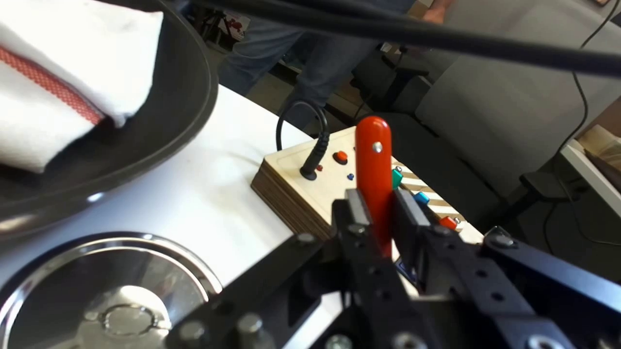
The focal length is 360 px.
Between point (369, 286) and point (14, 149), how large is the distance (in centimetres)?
19.2

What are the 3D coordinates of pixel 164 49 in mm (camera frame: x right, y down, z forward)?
(-115, -100, 283)

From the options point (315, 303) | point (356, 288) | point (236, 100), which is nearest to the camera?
point (356, 288)

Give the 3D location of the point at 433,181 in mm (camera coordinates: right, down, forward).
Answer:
(380, 21, 1090)

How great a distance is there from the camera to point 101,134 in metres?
0.237

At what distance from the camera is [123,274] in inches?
7.29

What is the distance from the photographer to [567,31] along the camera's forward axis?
3.719 ft

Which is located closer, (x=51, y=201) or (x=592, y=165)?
(x=51, y=201)

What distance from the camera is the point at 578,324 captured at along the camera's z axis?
0.329 ft

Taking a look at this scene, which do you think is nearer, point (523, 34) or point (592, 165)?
point (592, 165)

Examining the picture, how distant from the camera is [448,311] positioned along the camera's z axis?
9.3 centimetres

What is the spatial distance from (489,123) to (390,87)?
38.3 cm

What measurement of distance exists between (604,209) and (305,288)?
6.604ft

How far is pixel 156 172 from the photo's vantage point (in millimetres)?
249

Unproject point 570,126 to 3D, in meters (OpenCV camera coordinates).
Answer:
(0.821, -0.153, 1.123)

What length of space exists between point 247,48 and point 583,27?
1.041 m

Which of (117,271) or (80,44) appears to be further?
(80,44)

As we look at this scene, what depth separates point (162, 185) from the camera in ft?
0.798

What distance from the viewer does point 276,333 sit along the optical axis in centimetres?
10.0

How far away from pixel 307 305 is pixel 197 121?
0.135 m

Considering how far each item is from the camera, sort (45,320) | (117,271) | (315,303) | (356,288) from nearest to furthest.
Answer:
(356,288)
(315,303)
(45,320)
(117,271)

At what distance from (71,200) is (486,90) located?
1380mm

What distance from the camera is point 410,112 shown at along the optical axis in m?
1.473
